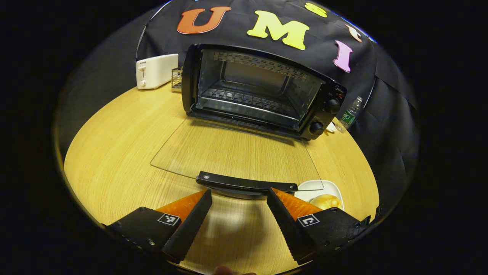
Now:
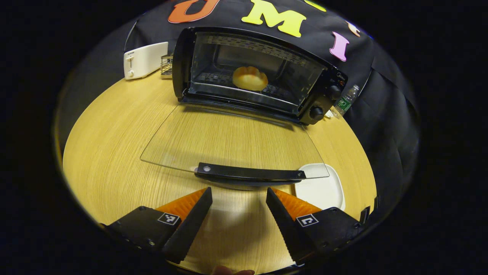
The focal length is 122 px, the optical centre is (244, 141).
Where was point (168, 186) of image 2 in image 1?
[171, 190]
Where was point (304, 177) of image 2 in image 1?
[297, 189]
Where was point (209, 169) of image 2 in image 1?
[209, 177]
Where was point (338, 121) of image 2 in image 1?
[342, 135]
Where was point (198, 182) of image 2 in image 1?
[198, 189]
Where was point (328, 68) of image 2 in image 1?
[326, 82]
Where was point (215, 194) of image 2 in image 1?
[215, 199]
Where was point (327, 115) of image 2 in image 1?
[330, 130]
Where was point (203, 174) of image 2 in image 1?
[203, 181]
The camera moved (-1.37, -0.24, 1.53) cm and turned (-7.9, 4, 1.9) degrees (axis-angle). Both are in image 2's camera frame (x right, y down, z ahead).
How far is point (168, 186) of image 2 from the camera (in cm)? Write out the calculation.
Match in image 1: (171, 190)
Lens distortion: too large to triangulate
Depth by eye ≈ 12.9 cm
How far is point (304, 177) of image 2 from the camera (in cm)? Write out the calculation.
Match in image 1: (297, 189)
Lens distortion: too large to triangulate
Depth by eye ≈ 15.1 cm
